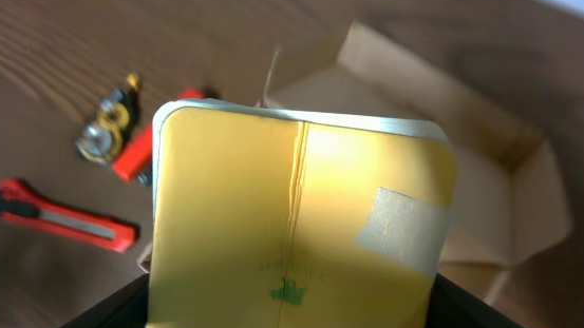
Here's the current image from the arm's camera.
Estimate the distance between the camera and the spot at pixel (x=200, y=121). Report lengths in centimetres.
Close to 7.7 centimeters.
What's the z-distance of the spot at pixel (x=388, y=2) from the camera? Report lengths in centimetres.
About 36.7 centimeters.
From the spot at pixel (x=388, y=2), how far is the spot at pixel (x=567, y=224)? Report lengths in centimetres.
Best guess: 27.6 centimeters.
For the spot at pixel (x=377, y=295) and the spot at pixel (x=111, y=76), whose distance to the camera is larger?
The spot at pixel (x=111, y=76), by depth.
